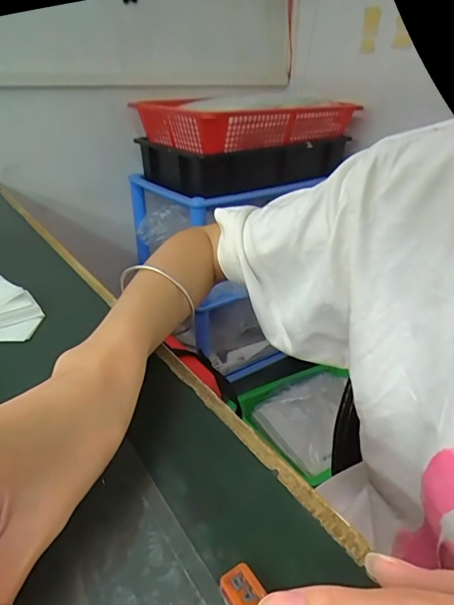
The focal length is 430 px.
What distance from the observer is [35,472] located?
0.508 ft

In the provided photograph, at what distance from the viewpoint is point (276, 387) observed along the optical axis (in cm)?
105.5

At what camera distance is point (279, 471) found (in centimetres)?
21.3

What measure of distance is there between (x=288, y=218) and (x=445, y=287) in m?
0.112

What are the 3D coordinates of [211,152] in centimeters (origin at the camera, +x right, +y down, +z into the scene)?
(-2.7, -26.0, 74.1)

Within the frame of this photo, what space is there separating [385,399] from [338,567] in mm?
137

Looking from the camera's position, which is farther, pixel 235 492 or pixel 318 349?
pixel 318 349

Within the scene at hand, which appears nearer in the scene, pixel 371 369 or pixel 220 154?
pixel 371 369

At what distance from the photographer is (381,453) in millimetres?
304

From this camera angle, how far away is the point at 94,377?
194mm

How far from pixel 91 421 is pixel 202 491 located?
0.066 m

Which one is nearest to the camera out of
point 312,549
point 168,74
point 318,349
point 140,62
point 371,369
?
point 312,549

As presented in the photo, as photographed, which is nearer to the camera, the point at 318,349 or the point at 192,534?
the point at 192,534

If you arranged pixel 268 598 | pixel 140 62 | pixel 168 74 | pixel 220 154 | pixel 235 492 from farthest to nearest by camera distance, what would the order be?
pixel 168 74 → pixel 140 62 → pixel 220 154 → pixel 235 492 → pixel 268 598

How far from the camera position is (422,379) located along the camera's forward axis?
0.263 m

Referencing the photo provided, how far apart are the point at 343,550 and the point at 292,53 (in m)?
1.103

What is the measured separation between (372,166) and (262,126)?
1.859ft

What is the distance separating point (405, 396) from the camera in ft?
0.910

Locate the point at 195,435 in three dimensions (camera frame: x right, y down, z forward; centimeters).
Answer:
(-1.7, 7.4, 23.6)

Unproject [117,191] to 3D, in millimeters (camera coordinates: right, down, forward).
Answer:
(-291, -295, 1132)

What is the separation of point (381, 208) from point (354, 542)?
0.173 m

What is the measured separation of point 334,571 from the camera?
0.169 m

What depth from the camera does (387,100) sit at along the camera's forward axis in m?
0.849
